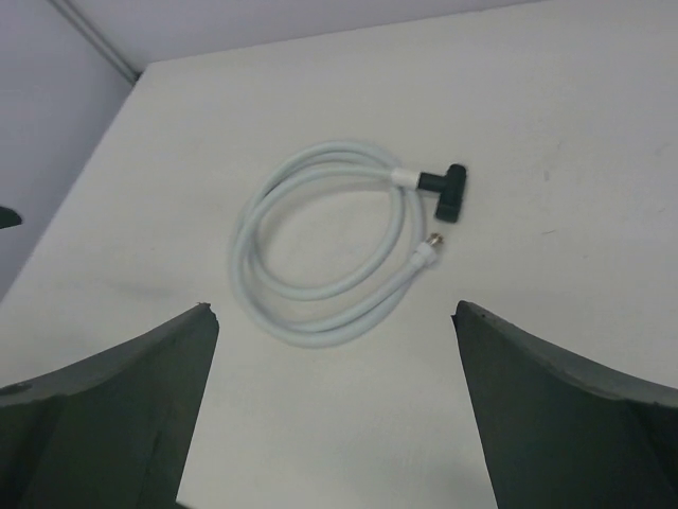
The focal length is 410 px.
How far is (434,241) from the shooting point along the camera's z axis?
1.388 ft

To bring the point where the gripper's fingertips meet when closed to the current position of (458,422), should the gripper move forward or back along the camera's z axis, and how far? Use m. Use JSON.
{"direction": "forward", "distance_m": 0.210}

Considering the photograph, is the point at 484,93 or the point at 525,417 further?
the point at 484,93

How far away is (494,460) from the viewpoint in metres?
0.112

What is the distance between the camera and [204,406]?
45.2 cm

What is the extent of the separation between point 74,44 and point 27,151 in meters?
0.237

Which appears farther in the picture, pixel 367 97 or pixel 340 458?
pixel 367 97

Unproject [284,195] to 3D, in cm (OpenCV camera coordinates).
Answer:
(-7.5, -8.6, 55.4)

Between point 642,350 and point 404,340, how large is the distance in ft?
0.652

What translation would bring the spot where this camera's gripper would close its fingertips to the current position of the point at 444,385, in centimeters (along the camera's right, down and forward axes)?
(9.7, 9.7, 22.8)

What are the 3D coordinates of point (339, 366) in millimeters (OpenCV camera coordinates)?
(-1, 108, 421)

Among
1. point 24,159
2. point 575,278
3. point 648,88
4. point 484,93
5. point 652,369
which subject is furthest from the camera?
point 24,159

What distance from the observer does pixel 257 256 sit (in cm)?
52.1

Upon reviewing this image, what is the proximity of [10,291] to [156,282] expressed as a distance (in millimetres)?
324

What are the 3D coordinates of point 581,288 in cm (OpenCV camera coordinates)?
(21.9, 2.6, 37.3)

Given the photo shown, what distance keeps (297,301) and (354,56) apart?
0.403 meters

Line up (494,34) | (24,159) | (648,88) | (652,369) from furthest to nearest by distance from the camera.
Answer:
1. (24,159)
2. (494,34)
3. (648,88)
4. (652,369)

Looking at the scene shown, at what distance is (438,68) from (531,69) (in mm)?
120

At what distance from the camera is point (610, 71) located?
46.4 centimetres

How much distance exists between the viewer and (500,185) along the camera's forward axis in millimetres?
448

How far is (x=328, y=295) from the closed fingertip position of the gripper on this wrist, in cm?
31.2

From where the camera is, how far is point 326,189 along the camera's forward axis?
53.2 cm

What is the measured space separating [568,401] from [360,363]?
0.348 meters

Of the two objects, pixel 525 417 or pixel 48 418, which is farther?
pixel 525 417

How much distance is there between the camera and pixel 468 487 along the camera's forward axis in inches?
13.22

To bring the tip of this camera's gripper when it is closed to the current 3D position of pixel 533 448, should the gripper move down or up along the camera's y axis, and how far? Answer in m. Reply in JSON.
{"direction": "down", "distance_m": 0.023}

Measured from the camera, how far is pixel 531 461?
90 mm
